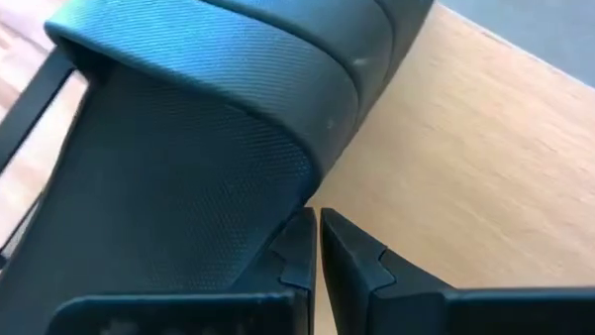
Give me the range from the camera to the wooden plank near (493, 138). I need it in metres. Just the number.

0.261

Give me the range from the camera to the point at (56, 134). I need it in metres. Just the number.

0.314

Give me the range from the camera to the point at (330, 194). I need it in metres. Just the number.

0.275

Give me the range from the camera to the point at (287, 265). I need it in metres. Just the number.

0.067

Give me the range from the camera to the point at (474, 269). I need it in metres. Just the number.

0.257

